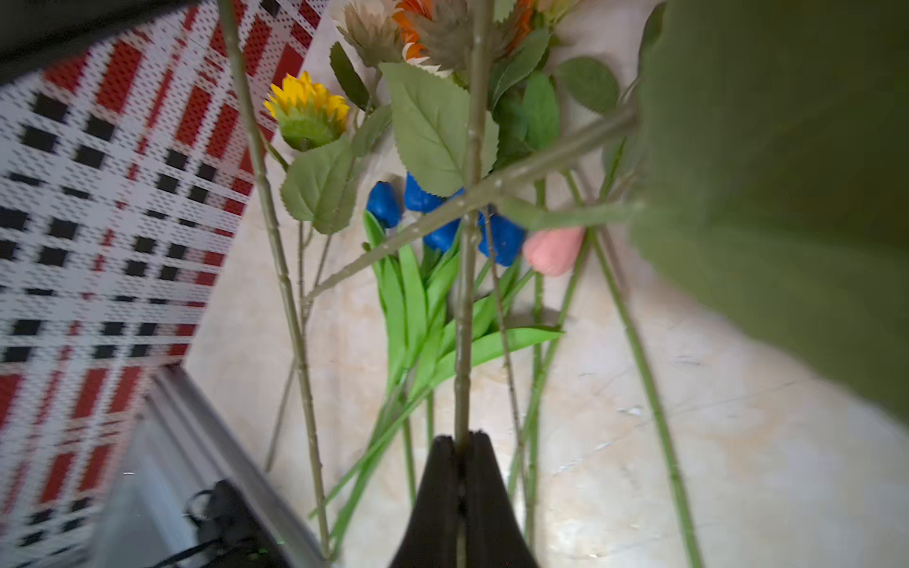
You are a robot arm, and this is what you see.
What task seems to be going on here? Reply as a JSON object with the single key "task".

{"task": "picking up flower stems"}

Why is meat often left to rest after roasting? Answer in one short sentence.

Resting helps the meat hold on to its juices when it is cut.

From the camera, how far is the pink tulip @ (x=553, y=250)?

218 mm.

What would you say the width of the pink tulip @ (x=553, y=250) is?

37 mm.

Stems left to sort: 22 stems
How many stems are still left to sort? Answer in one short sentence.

There are 22 stems left to sort.

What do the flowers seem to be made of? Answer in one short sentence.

They look artificial, probably made of plastic, foam or fabric.

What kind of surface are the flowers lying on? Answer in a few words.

A pale, marble-like surface.

